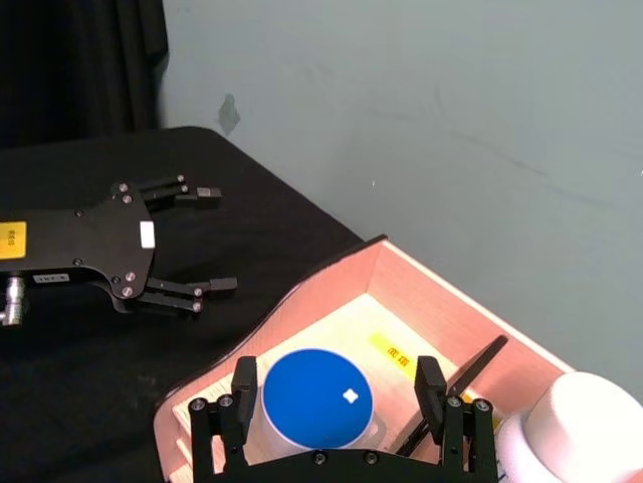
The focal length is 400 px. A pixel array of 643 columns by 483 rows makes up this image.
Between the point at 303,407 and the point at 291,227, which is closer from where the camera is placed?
the point at 303,407

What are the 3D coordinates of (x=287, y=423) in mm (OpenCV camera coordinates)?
(-14, 80, 175)

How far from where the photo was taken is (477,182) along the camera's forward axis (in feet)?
1.324

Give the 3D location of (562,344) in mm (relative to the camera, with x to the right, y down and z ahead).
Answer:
(243, 103, 391)

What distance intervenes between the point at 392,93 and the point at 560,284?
0.264m

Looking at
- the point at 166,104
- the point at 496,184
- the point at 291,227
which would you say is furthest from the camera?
the point at 166,104

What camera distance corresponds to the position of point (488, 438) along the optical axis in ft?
0.402

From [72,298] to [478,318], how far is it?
1.199 feet

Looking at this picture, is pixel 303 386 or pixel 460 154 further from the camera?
pixel 460 154

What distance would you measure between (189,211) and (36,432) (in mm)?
307

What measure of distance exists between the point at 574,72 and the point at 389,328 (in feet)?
0.827

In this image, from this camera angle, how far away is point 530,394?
24.8cm

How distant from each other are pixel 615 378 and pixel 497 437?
28.1 cm

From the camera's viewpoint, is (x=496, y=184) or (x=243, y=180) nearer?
(x=496, y=184)

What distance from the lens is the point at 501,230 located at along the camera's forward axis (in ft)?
1.314

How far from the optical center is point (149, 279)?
0.251 m

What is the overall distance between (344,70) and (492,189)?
23.1 centimetres

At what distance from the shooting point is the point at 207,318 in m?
0.391

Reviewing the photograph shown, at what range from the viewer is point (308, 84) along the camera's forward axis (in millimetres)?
536

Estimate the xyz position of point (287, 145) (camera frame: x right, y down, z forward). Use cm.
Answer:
(-4.8, -14.8, 61.0)

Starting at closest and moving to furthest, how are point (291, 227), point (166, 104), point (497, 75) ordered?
1. point (497, 75)
2. point (291, 227)
3. point (166, 104)

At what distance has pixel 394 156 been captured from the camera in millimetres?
470

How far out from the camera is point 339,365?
19.3cm
